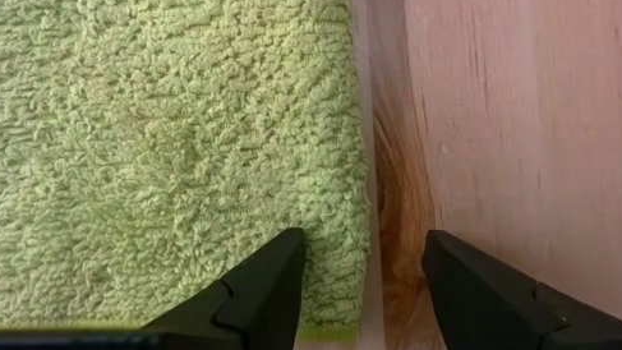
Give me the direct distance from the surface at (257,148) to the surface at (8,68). The distance is about 7.3 centimeters.
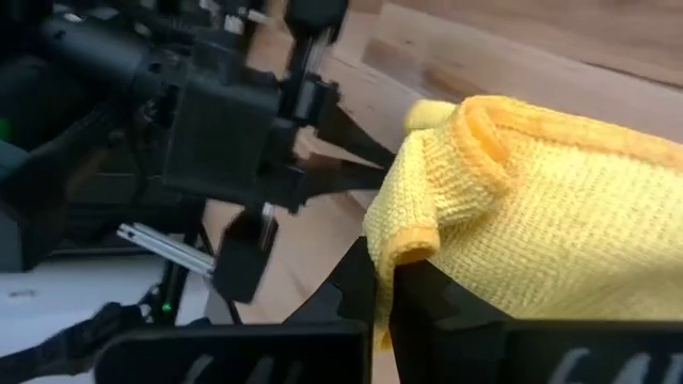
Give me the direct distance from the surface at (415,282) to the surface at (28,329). The distance is about 289.2 centimeters.
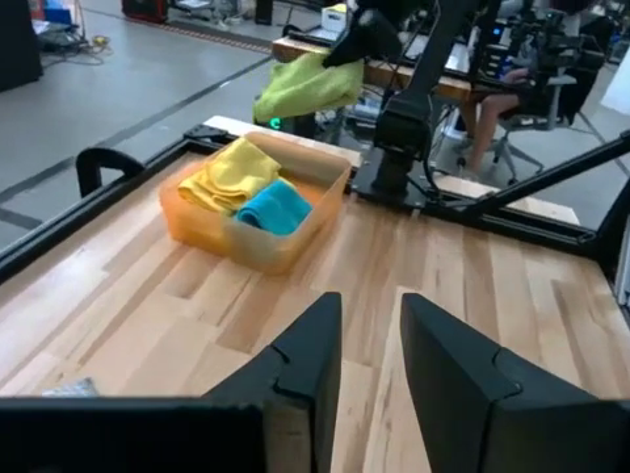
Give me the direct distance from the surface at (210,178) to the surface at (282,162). The distance is about 18.7 centimeters.
